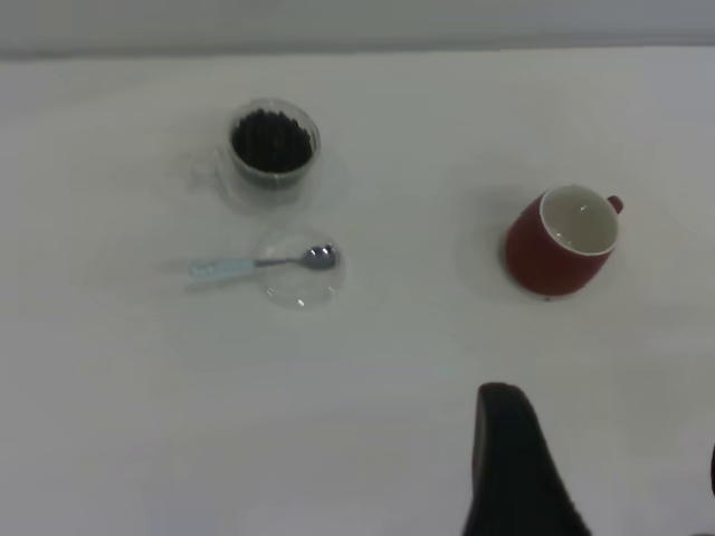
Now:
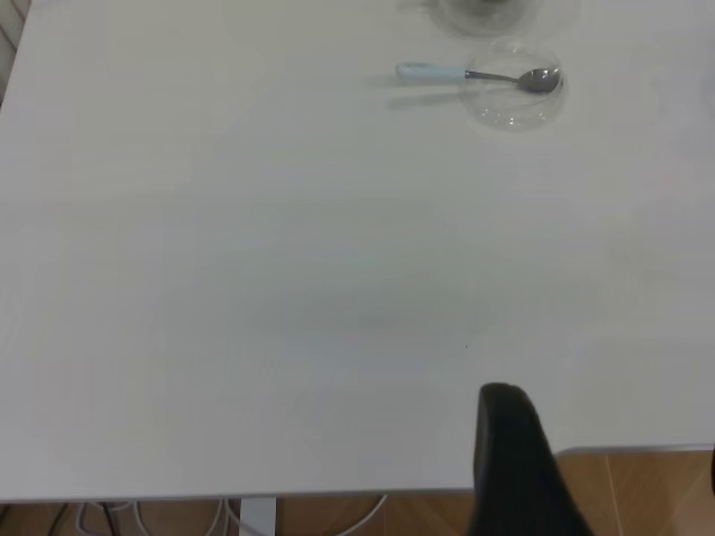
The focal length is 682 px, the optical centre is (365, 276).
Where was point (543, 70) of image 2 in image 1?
[322, 249]
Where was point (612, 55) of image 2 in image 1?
[381, 228]
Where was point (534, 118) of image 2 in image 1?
[319, 295]
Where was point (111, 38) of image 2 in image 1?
out of view
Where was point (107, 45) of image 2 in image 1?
out of view
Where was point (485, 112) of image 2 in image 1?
[276, 292]
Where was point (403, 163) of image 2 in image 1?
[204, 351]
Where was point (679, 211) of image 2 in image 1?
[442, 375]
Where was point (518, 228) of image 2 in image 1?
[312, 406]
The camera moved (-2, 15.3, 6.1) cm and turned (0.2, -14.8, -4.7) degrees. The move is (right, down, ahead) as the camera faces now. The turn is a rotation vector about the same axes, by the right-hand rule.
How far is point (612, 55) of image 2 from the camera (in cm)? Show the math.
Same point in image 1: (381, 228)
Lens distortion: small
Without the rotation = (381, 228) rotated by (-0.2, 14.8, 4.7) degrees = (566, 237)
Shift in y = 237 − 55 = 182 px
Pixels from centre = 237 − 276 = -39 px
Depth = (focal length × move down − pixels from centre × move ahead) ÷ shift = (682 × 15.3 − (-39) × 6.1) ÷ 182 = (10434.6 − (-237.9)) ÷ 182 = 10672.5 ÷ 182 = 58.6 cm
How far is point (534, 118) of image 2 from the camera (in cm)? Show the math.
Same point in image 1: (319, 295)
Lens distortion: small
Without the rotation = (319, 295) rotated by (-0.2, 14.8, 4.7) degrees = (495, 301)
Shift in y = 301 − 118 = 183 px
Pixels from centre = 301 − 276 = 25 px
Depth = (focal length × move down − pixels from centre × move ahead) ÷ shift = (682 × 15.3 − 25 × 6.1) ÷ 183 = (10434.6 − 152.5) ÷ 183 = 10282.1 ÷ 183 = 56.2 cm
